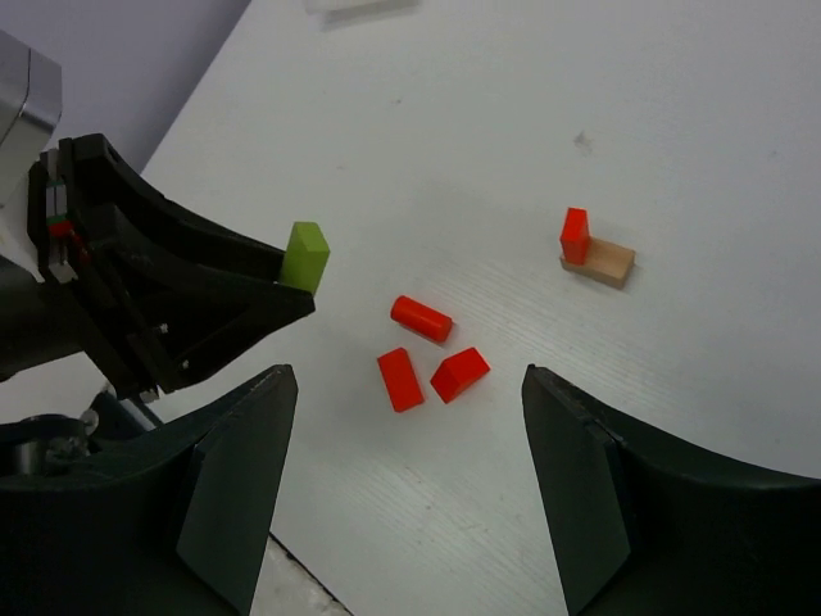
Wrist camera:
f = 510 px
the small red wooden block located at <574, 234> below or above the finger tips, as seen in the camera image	Above
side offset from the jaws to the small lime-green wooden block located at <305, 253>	Left: 0.053 meters
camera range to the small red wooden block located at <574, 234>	0.342 meters
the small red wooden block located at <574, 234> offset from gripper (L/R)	Right: 0.113 meters
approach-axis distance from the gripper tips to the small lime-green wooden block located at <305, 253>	0.110 meters
